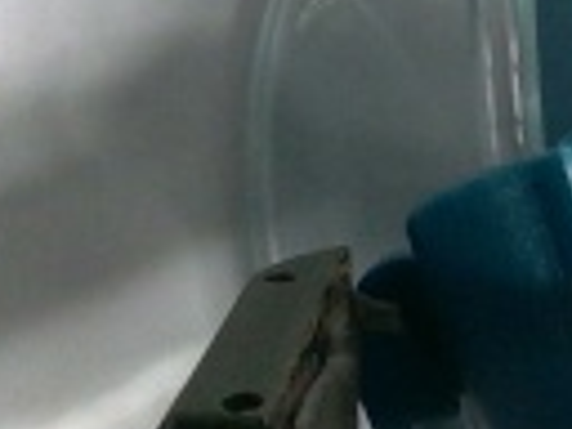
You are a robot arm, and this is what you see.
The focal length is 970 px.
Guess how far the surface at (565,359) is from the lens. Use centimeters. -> 8.9
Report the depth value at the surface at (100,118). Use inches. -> 5.2
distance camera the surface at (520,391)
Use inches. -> 3.6
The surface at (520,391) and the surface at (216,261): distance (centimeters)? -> 6.0
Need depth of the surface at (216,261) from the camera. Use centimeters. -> 14.1
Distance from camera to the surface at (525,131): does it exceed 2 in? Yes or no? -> yes
